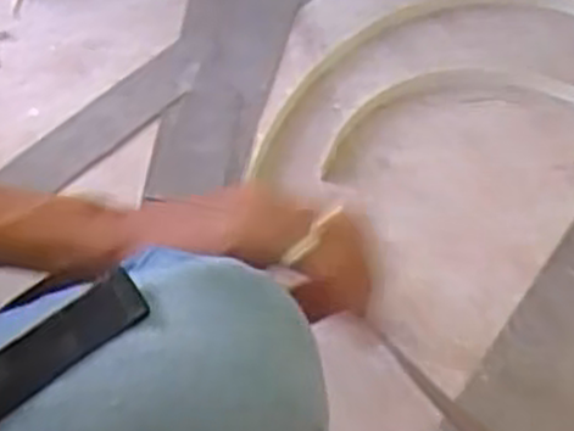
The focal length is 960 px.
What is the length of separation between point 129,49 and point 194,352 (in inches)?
29.26

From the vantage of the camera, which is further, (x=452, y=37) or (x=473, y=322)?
(x=452, y=37)

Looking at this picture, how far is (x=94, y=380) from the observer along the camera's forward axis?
32.8 cm

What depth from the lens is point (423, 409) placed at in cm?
75.8

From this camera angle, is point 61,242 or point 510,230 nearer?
point 61,242

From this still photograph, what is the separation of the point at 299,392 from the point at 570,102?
2.359ft

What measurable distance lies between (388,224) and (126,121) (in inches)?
11.49

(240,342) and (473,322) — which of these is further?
(473,322)

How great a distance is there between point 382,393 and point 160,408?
1.522ft

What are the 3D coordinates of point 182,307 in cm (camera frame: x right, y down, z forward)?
(-3.7, 3.3, 34.2)

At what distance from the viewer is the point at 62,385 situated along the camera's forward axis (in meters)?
0.33

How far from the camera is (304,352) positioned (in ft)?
1.18

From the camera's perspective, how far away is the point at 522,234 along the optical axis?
34.04 inches

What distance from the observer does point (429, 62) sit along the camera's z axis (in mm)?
1001

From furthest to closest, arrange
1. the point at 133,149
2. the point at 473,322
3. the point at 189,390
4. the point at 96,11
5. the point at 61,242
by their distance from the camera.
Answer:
the point at 96,11
the point at 133,149
the point at 473,322
the point at 61,242
the point at 189,390

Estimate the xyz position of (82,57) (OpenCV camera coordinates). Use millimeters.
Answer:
(-217, -168, 1012)

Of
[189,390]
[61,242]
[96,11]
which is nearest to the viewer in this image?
[189,390]

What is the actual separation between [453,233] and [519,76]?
0.22 meters

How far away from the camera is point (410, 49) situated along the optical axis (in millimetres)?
1018

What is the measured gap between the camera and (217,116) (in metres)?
0.96

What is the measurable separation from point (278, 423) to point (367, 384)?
0.45m

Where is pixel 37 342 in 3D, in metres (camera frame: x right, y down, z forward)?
(-0.089, 0.045, 0.343)

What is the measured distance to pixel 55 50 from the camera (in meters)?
1.02
